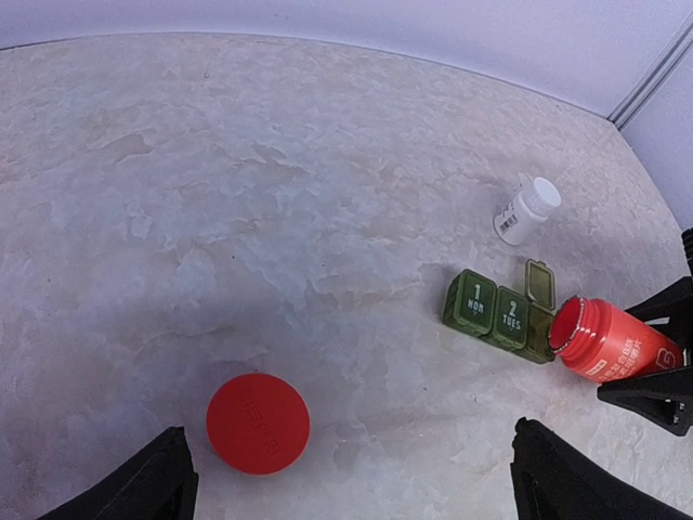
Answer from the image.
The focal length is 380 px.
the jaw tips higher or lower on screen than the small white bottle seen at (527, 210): lower
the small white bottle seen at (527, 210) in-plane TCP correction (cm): right: 14; up: 0
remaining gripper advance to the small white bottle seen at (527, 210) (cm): 20
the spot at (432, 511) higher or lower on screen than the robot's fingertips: lower
